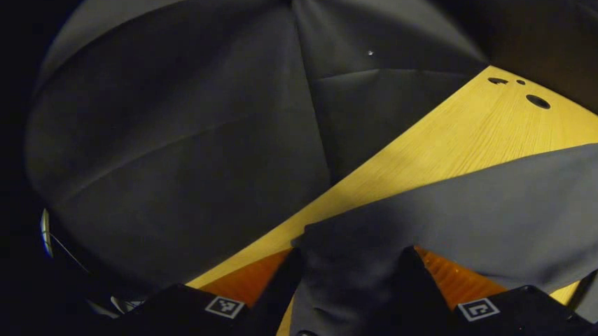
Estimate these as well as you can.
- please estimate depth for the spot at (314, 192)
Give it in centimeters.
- Along the camera's viewing axis, the spot at (314, 192) is 64.6 centimeters out.
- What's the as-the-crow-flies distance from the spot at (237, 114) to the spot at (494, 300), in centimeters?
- The actual distance between the spot at (237, 114) and the spot at (494, 300) is close to 50.1 centimeters.
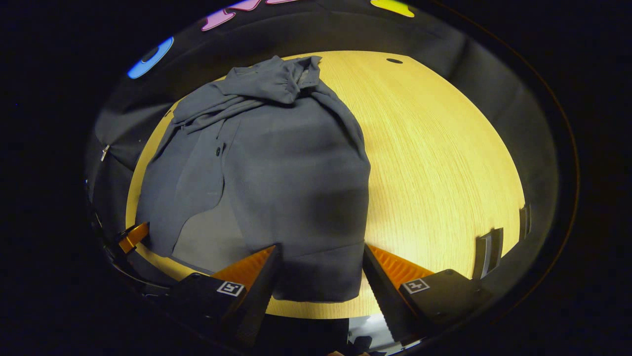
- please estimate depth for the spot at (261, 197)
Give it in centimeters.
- Along the camera's viewing axis, the spot at (261, 197) is 17.2 centimeters out.
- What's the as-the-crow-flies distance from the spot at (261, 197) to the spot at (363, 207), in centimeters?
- The actual distance between the spot at (261, 197) and the spot at (363, 207) is close to 11.2 centimeters.
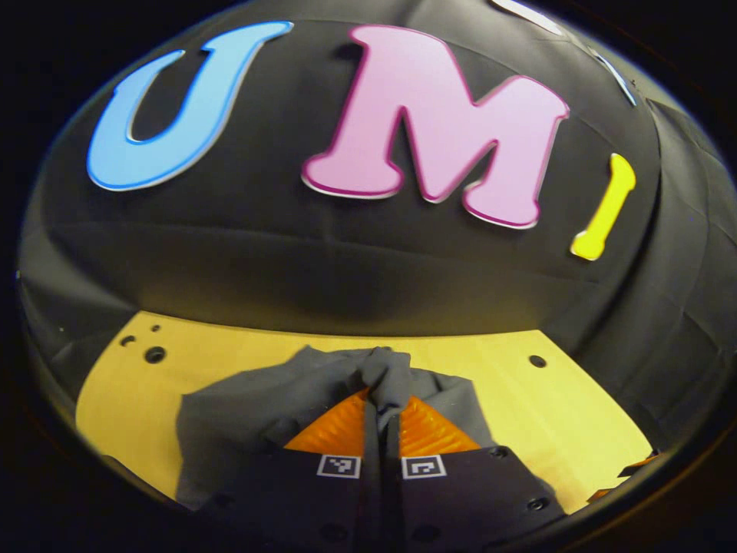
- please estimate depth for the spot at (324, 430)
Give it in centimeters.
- Along the camera's viewing axis, the spot at (324, 430) is 9.0 centimeters out.
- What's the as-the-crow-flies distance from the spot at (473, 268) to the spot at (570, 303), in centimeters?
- The actual distance between the spot at (473, 268) and the spot at (570, 303) is close to 39.3 centimeters.
